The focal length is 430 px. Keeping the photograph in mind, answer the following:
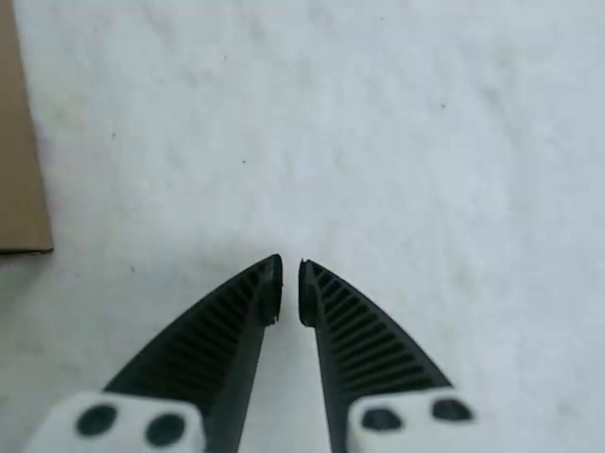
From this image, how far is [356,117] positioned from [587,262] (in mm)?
120

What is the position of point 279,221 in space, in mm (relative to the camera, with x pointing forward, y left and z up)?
(179, 12, 2)

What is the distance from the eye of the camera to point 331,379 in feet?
0.31

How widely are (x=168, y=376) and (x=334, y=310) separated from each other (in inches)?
1.73

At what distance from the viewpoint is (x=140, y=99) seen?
17.9cm

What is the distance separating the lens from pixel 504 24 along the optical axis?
0.653 feet

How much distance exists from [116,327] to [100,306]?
1.0 centimetres

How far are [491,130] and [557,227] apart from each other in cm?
5.2

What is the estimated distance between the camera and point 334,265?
17.8cm

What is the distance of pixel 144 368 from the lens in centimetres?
9.1

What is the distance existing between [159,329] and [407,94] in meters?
0.15

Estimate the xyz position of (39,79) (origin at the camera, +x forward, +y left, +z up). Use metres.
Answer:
(0.177, 0.112, 0.061)

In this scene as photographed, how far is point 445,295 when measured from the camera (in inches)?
7.18

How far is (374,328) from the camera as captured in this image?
0.345 ft

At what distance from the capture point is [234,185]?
0.18 metres

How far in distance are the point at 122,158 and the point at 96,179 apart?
0.01 m

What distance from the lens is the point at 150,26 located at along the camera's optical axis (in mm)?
183

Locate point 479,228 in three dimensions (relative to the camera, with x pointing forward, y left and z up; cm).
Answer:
(18.7, -7.5, -0.1)
